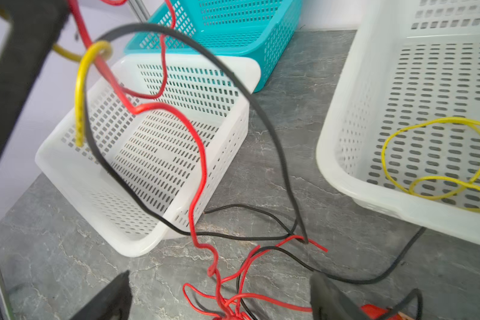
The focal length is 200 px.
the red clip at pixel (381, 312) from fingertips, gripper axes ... Right 0.15 m, down 0.11 m, forward 0.05 m.
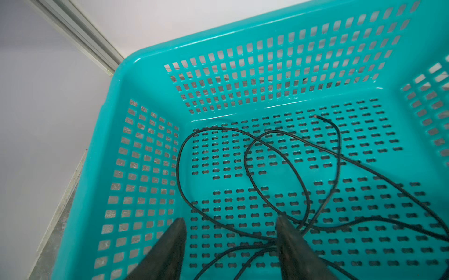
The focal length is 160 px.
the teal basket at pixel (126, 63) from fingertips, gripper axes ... Left 0.11 m, up 0.08 m, forward 0.13 m.
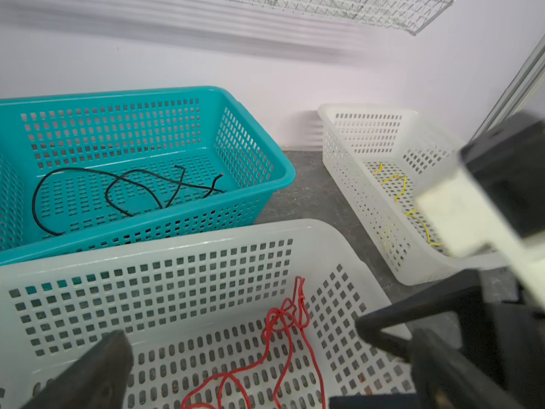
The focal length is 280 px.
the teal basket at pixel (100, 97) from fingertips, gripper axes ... Left 0.24 m, up 0.01 m, forward 0.37 m.
